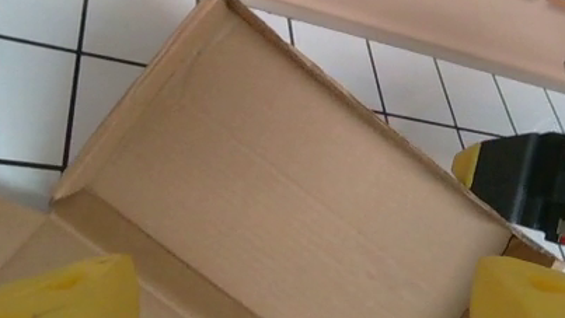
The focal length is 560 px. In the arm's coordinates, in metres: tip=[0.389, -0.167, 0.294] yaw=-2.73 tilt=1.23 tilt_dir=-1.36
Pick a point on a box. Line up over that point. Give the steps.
Box: pixel (306, 251)
Where the gripper would land: below the image
Gap right in the image ≈ 0.131 m
Gap up in the image ≈ 0.118 m
Image right, in the arm's axes = (cos(yaw), sin(yaw)) = (cos(-2.73), sin(-2.73)) = (-0.916, -0.400)
Image up, in the arm's axes = (-sin(yaw), cos(yaw)) = (0.400, -0.916)
Move = gap right · image right + gap up · image up = 0.131 · (-0.916, -0.400) + 0.118 · (0.400, -0.916) = (-0.073, -0.160) m
Target = tip + move = (0.389, -0.167) + (-0.073, -0.160) = (0.316, -0.327) m
Distance to move = √((-0.073)² + (-0.160)²) = 0.176 m
Lined up before the move (within 0.02 m)? 0.176 ≥ 0.02, so no
